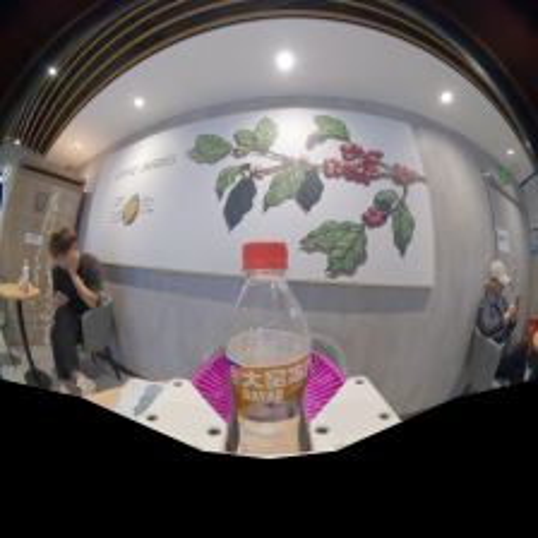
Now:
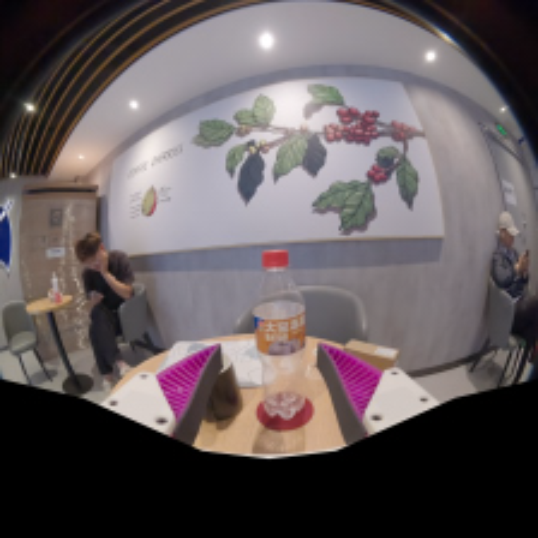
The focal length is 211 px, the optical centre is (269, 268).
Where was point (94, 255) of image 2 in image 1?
[66, 254]
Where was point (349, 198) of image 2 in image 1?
[340, 239]
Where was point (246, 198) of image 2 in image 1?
[230, 224]
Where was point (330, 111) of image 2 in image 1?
[333, 145]
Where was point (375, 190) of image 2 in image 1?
[369, 234]
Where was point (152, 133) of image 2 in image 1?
[149, 137]
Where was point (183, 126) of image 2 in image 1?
[181, 136]
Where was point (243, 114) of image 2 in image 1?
[244, 134]
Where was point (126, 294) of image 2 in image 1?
[91, 302]
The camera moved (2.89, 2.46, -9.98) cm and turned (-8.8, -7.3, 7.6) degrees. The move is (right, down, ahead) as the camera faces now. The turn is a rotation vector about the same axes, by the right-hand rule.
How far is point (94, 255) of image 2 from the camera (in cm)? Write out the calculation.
Same point in image 1: (66, 254)
Lens distortion: too large to triangulate
Estimated depth: about 113.2 cm
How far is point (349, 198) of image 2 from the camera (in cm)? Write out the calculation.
Same point in image 1: (340, 239)
Lens distortion: too large to triangulate
Estimated depth: about 112.3 cm
